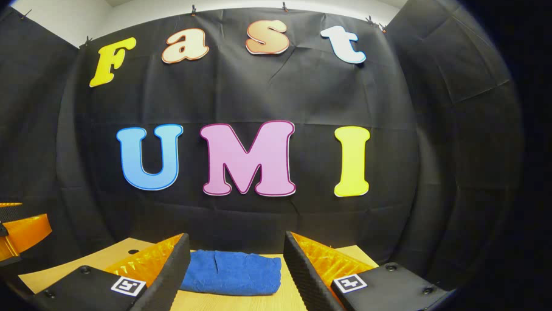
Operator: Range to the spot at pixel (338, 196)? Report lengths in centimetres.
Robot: 73.5 cm from the camera.
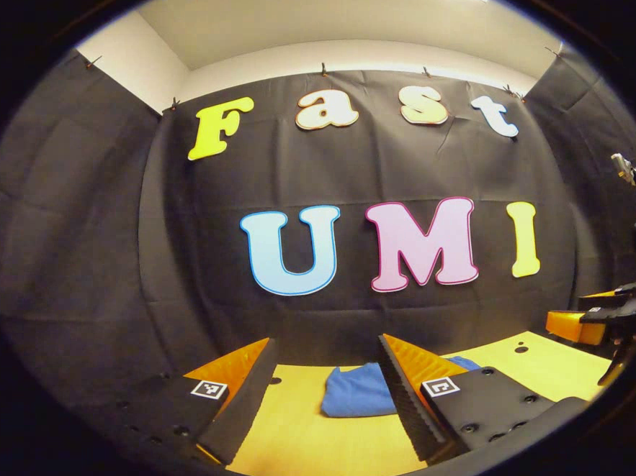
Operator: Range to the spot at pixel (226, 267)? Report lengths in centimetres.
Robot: 77.7 cm from the camera.
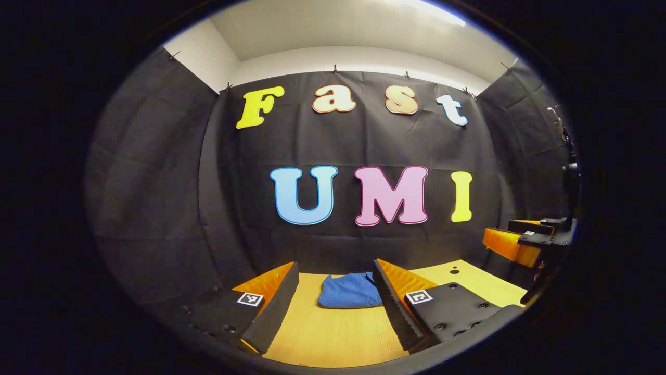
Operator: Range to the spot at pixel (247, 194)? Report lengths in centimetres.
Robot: 81.8 cm from the camera.
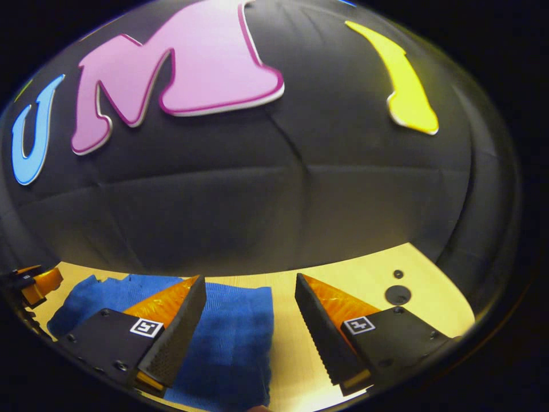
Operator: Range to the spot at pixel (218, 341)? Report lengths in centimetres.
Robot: 17.7 cm from the camera.
